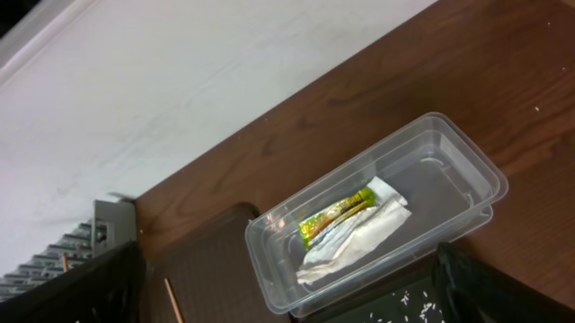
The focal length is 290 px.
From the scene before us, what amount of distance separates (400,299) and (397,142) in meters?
0.213

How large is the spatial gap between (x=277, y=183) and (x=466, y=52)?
40.0cm

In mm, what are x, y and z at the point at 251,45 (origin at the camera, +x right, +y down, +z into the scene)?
(-59, -201, 507)

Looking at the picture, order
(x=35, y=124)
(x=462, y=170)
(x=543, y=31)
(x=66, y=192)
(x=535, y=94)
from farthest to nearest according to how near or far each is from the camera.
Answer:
(x=66, y=192), (x=35, y=124), (x=543, y=31), (x=535, y=94), (x=462, y=170)

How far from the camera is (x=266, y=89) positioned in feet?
1.941

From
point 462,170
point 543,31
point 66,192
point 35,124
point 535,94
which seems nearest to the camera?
point 462,170

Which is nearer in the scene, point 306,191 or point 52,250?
point 306,191

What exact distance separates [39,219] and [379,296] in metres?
0.753

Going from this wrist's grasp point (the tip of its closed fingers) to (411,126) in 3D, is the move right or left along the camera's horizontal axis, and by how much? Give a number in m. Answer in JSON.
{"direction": "right", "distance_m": 0.167}

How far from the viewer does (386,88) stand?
53.1 centimetres

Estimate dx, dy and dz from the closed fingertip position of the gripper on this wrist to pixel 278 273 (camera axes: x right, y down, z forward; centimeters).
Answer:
(-1.0, 14.3, 36.2)

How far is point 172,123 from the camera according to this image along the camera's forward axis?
1.911 feet

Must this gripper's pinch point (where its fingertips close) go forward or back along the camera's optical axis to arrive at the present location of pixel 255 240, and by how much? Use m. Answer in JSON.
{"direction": "forward", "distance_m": 0.336}

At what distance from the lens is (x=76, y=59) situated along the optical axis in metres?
0.439

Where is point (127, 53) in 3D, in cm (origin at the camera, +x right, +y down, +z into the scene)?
(-24.7, -16.8, 45.3)

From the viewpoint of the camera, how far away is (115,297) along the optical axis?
8.2 centimetres

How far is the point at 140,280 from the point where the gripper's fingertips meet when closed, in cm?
4.8

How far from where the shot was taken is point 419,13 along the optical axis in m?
0.562

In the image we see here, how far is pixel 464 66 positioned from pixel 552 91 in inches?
4.76

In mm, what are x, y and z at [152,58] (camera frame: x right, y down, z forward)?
(-216, -166, 472)

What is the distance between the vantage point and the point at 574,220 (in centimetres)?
34.7

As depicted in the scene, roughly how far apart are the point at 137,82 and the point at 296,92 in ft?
1.002

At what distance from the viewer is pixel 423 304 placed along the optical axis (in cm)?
37.6

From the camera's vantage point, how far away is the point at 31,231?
2.266 ft

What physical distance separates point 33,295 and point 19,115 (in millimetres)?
577

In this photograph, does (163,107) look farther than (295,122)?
No

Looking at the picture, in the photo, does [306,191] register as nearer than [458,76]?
Yes
